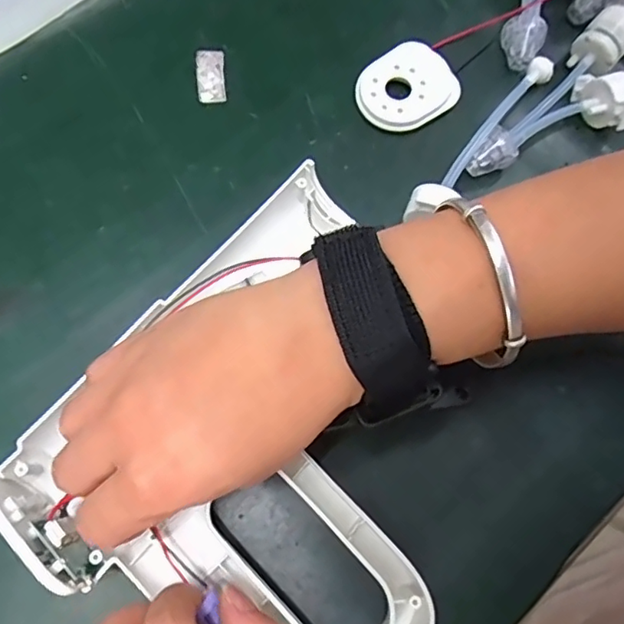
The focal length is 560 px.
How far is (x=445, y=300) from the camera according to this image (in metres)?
0.182

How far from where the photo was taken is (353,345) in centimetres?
17.6

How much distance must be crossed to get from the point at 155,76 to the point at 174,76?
1.1 cm

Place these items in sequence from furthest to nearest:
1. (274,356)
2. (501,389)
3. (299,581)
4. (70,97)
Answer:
(70,97)
(501,389)
(299,581)
(274,356)

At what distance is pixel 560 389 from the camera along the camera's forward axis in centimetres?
28.6

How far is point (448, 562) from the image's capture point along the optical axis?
0.863 ft

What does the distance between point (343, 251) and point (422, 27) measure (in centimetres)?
21.9

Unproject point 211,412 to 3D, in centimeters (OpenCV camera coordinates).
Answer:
(-3.2, 3.2, 17.9)

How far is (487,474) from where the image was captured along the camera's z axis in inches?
10.74

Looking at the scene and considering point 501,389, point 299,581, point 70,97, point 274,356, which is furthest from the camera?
point 70,97

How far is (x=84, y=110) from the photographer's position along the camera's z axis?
321 millimetres

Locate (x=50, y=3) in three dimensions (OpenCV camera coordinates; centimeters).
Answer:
(-15.7, -18.6, 33.7)

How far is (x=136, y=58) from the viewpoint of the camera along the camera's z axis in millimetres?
328

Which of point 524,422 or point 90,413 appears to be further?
point 524,422

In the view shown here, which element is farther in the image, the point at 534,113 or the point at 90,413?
the point at 534,113

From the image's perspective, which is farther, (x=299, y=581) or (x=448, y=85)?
(x=448, y=85)

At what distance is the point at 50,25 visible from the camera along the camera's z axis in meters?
0.332

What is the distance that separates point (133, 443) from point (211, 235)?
0.153m

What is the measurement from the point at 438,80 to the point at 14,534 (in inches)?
12.02

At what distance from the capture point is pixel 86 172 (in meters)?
0.312

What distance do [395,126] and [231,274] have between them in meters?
0.142

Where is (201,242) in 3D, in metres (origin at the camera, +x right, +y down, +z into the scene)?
(-0.060, -0.038, 0.303)

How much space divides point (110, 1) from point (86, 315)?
0.195 m
